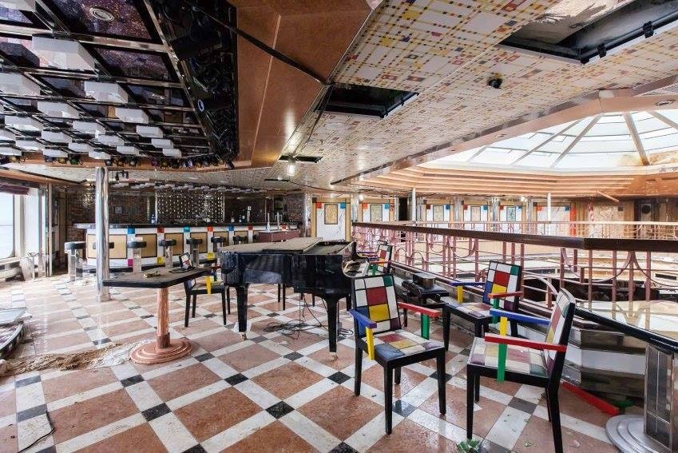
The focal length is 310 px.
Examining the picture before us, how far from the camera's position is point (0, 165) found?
5734 millimetres

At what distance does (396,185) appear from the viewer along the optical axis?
10859 mm

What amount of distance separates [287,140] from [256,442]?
3.40 metres

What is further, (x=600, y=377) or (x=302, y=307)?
(x=302, y=307)

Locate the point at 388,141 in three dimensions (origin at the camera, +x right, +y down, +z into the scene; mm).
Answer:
(781, -1347, 4941)

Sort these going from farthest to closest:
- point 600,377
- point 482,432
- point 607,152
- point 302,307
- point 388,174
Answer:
point 607,152 → point 388,174 → point 302,307 → point 600,377 → point 482,432

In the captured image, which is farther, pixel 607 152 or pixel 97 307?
pixel 607 152

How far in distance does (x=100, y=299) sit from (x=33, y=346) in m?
2.09

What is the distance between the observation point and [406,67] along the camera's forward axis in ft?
7.97

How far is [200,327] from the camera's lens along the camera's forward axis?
4.09 metres

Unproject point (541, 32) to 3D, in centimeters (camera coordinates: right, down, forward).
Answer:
(148, -142, 229)

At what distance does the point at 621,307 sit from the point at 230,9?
347 centimetres

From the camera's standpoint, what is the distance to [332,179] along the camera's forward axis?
9.36 m

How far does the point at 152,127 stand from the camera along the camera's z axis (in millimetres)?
3893

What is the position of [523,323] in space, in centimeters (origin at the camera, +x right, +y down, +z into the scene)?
(181, 96, 307)

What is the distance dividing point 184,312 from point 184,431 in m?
3.01

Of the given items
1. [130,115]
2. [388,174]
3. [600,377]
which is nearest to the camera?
[600,377]

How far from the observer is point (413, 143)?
5098mm

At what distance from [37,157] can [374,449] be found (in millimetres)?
7389

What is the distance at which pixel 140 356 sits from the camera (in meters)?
3.17

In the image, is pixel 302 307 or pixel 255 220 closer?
pixel 302 307

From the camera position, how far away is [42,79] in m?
2.67

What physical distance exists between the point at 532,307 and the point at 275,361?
2545 mm
